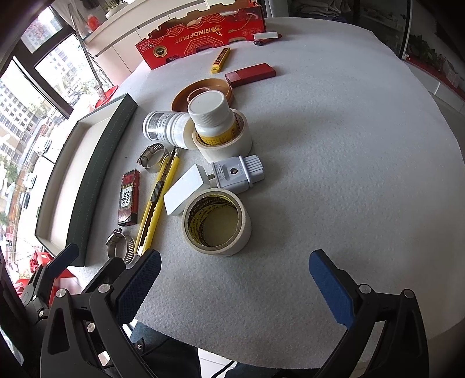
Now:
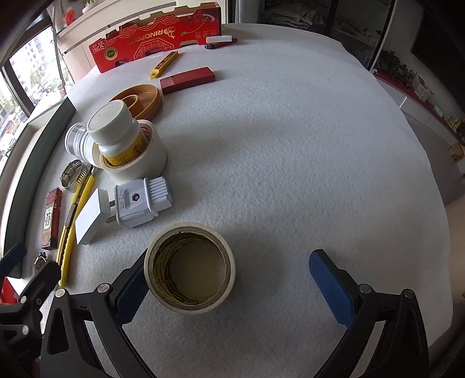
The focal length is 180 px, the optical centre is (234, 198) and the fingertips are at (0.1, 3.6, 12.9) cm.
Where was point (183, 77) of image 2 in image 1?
[246, 72]
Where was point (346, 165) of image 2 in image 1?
[391, 148]
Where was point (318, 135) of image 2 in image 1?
[367, 123]
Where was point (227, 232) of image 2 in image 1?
[309, 198]
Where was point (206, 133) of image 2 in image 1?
[281, 121]
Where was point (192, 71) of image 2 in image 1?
[253, 67]
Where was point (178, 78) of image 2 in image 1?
[242, 73]
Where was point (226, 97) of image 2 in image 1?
[290, 91]
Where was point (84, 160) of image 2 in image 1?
[168, 143]
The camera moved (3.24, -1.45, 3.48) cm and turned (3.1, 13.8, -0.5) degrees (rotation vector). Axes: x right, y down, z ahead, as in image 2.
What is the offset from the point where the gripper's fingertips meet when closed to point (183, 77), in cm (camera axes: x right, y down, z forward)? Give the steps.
Same point in image 1: (246, 72)
Lens distortion: too large to triangulate
Estimated depth ≈ 18.2 cm
Right of the camera ≈ -6.5 cm
Down from the camera ≈ -15.4 cm
Offset = (right, down, depth) - fingertips = (-6.5, -15.4, 18.2) - (0.1, 3.6, 12.9) = (-6.6, -19.0, 5.3) cm
Between the fingers? no
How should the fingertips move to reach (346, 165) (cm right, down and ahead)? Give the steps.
Same point in image 1: (391, 148)
Lens distortion: too large to triangulate
Estimated depth ≈ 14.2 cm
Right of the camera ≈ 10.5 cm
Down from the camera ≈ -3.1 cm
Offset = (right, down, depth) - fingertips = (10.5, -3.1, 14.2) - (0.1, 3.6, 12.9) = (10.4, -6.7, 1.3) cm
Between the fingers? no
